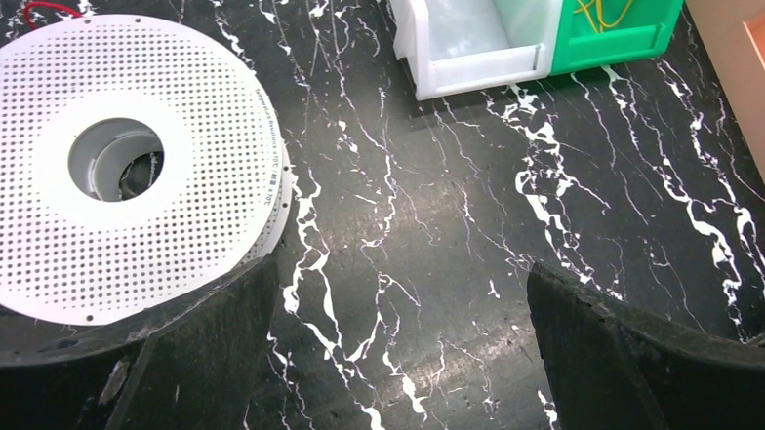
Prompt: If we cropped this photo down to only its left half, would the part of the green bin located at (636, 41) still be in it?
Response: no

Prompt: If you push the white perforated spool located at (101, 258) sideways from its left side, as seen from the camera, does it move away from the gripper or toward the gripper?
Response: toward the gripper

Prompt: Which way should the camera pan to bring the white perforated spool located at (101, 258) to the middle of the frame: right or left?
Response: left

